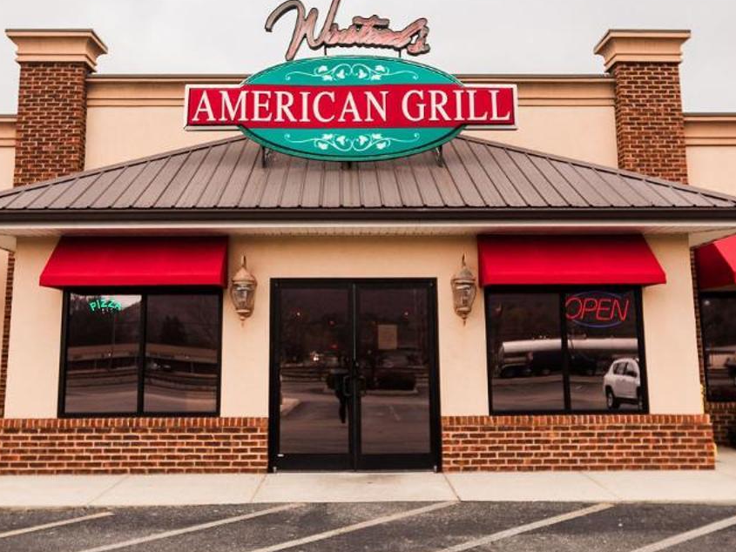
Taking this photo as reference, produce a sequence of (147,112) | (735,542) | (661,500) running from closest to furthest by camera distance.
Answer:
(735,542) → (661,500) → (147,112)

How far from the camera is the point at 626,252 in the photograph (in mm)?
11243

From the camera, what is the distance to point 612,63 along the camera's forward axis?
14.4 meters

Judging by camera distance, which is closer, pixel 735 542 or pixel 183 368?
pixel 735 542

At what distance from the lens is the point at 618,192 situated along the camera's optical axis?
11.3m

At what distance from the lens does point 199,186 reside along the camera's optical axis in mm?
11304

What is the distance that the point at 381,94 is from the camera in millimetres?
12235

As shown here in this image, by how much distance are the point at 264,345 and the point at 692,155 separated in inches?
375

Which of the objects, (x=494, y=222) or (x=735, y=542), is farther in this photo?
(x=494, y=222)

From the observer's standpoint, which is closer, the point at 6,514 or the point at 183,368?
the point at 6,514

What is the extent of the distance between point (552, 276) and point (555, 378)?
1615 millimetres

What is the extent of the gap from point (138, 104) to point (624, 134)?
9.53m

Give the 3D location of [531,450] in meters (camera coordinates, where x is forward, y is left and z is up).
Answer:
(11.12, -2.42, -2.57)

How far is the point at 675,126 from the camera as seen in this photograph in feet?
46.7

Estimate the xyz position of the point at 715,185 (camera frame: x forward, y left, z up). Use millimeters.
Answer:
(14555, -6859, 1845)

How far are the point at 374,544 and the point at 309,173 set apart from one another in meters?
6.25

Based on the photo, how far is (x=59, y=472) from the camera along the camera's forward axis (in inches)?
423

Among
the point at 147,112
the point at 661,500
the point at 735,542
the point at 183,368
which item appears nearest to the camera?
the point at 735,542

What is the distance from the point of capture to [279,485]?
1022 centimetres

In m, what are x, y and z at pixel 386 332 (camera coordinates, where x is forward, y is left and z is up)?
(11.35, -0.27, -0.84)

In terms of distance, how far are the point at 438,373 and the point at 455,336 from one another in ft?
2.07

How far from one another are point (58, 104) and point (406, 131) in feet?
22.3

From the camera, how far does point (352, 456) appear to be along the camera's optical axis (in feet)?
36.7
